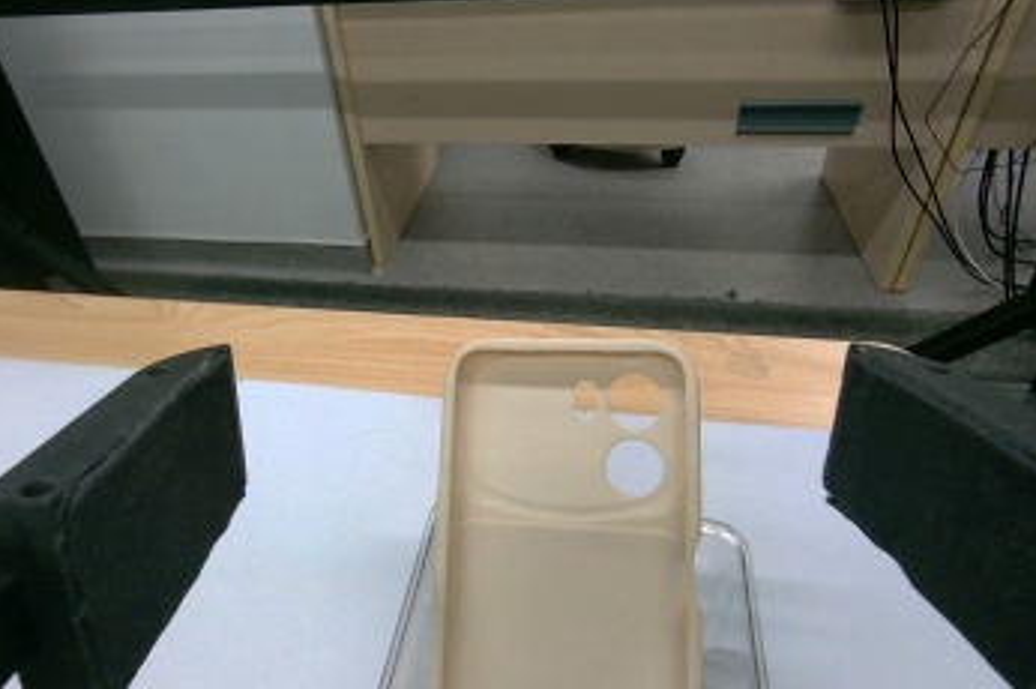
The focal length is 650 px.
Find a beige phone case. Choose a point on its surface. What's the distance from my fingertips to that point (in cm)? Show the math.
Where the fingertips would meet: at (529, 366), depth ≈ 11.2 cm
Beige phone case: at (573, 522), depth ≈ 20.6 cm
Forward = object depth - fingertip depth = 20.6 - 11.2 = 9.4 cm
Right of the fingertips ≈ 2.1 cm
Down from the fingertips ≈ 5.5 cm
Distance = √(forward² + right² + down²) = √(9.4² + 2.1² + 5.5²) = 11.1 cm
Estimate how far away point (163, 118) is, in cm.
147.0
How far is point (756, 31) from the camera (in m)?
1.142
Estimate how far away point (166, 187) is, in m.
1.592
